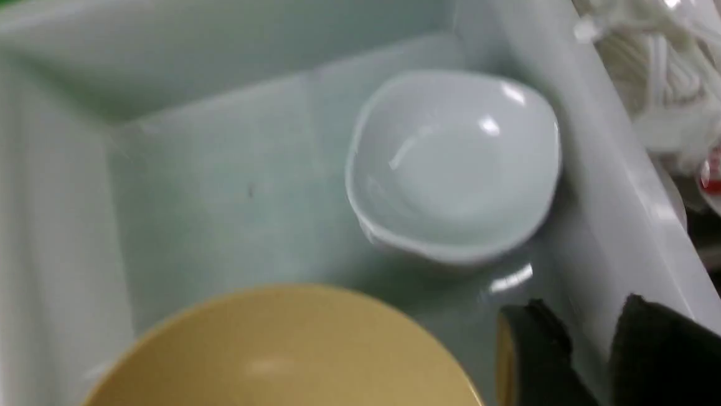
Nearer to camera: the plates at column 454, row 167, or the spot at column 228, row 225?
the plates at column 454, row 167
What's the distance to the spot at column 613, row 138 from the camera position?
320 millimeters
Which is closer to the camera if you compare the spot at column 484, row 350 and the spot at column 543, row 13?
the spot at column 543, row 13
depth from camera for the spot at column 593, row 384
87 millimeters
